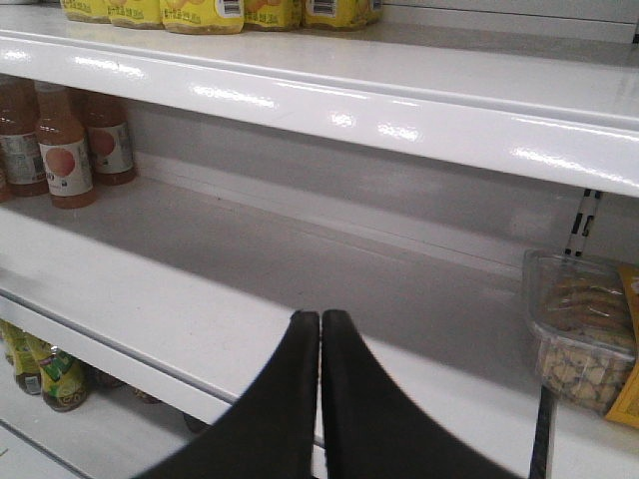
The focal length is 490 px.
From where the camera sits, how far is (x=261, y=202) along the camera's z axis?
0.802 meters

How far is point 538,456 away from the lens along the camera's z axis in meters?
0.410

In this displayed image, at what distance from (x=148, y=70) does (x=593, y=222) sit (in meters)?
0.504

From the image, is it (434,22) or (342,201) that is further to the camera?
(342,201)

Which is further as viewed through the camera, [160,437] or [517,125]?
[160,437]

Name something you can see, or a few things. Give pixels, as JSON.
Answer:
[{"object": "clear snack box", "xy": [584, 339]}]

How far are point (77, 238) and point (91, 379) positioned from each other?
0.940 ft

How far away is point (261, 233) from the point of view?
2.430ft

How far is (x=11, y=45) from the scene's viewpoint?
385mm

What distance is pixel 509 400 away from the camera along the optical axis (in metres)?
0.465

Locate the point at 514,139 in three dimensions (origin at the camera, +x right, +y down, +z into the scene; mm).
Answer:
(94, -42, 236)

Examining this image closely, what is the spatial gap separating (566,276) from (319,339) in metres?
0.468

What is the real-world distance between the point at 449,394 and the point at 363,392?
0.427 metres

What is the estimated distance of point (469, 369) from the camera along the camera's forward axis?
499mm

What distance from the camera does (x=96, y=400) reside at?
83.4cm

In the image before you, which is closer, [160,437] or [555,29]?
[555,29]

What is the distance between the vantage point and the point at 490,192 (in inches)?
24.17

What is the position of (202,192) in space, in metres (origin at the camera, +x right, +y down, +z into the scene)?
(-0.205, -0.061, 0.860)
